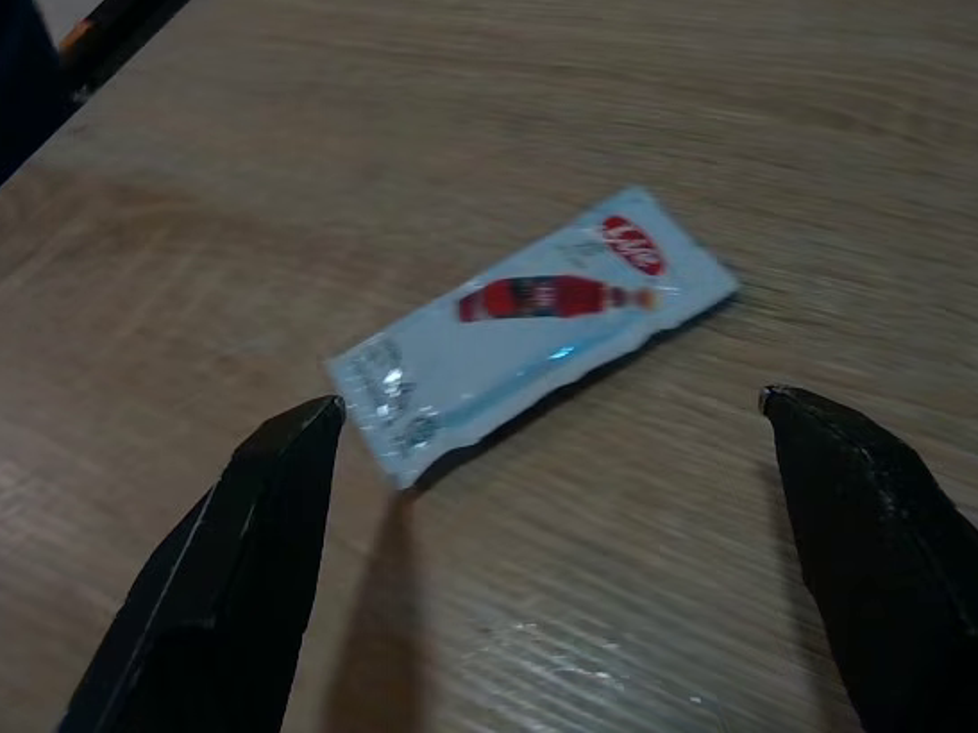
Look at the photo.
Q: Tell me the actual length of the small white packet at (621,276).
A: 7.9 cm
